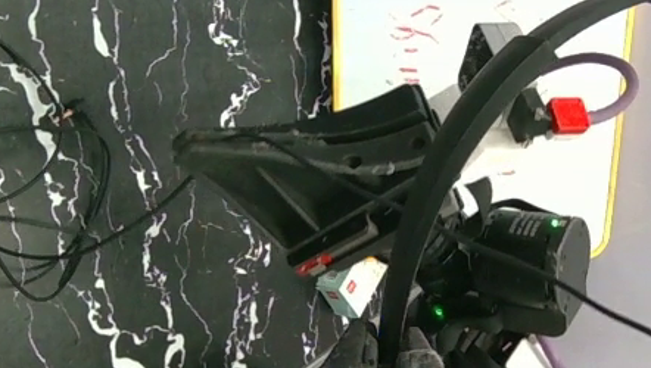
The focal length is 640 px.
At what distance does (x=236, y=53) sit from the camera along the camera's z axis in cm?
54.6

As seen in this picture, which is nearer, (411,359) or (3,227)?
(411,359)

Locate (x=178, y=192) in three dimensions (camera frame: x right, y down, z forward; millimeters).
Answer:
(-112, 8, 513)

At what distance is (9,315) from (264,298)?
23.4 cm

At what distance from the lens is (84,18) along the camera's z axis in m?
0.441

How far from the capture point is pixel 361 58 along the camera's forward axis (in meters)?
0.607

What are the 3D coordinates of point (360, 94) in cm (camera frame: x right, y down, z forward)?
(3.5, -8.3, 61.5)

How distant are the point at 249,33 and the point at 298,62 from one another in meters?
0.066

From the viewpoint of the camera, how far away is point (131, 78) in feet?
1.548

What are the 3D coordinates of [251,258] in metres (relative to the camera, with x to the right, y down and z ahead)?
(-0.065, 0.068, 0.582)

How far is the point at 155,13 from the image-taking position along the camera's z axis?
18.96 inches

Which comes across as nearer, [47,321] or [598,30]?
[47,321]

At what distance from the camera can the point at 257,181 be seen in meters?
0.318

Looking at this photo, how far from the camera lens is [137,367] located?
498 millimetres

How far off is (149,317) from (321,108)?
0.851 ft

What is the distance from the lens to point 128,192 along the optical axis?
18.84 inches

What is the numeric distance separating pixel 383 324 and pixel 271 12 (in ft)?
1.586

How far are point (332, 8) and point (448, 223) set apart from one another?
33.1cm

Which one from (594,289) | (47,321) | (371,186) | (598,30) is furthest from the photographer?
(594,289)

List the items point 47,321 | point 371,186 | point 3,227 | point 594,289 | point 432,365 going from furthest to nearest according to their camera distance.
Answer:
1. point 594,289
2. point 47,321
3. point 3,227
4. point 371,186
5. point 432,365

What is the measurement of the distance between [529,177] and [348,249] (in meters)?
0.349

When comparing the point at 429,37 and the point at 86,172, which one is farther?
the point at 429,37

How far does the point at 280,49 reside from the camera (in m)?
0.585
